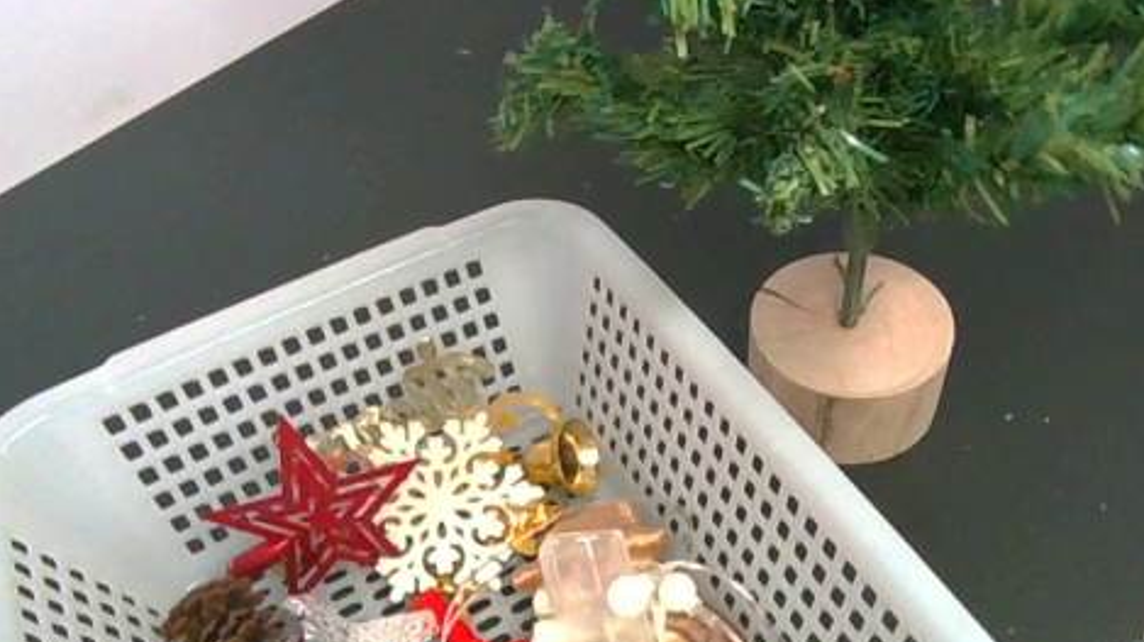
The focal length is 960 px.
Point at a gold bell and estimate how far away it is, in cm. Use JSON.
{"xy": [564, 462], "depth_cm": 44.0}
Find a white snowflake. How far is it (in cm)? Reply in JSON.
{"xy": [450, 513], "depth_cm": 41.4}
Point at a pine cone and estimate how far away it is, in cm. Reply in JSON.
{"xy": [223, 623], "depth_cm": 36.9}
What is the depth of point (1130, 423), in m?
0.464
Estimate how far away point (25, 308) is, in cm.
54.5
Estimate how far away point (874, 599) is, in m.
0.313
